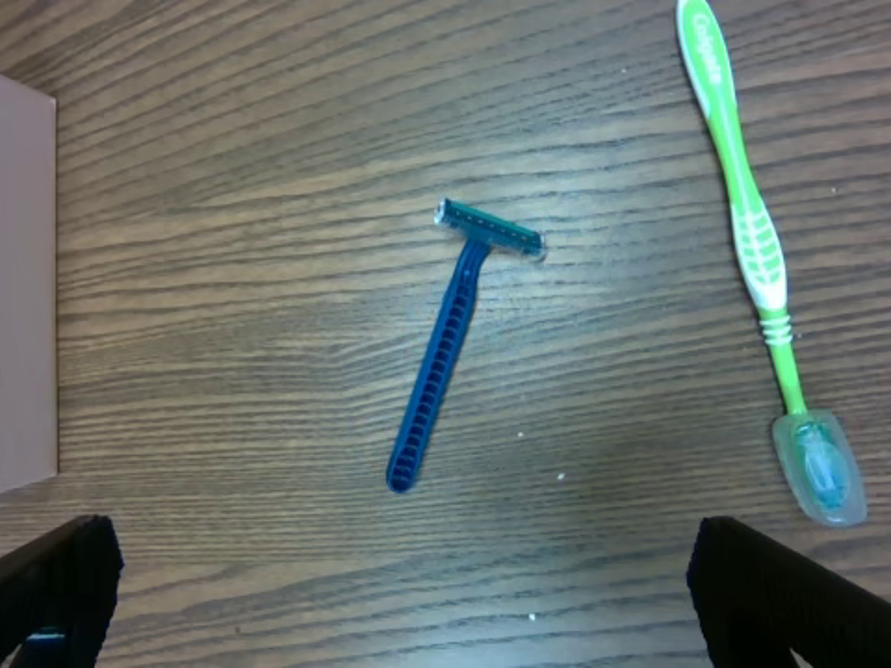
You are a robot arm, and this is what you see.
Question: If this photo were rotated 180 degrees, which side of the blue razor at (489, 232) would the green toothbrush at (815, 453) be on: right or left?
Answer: Left.

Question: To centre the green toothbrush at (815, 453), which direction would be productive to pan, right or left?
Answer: Right.

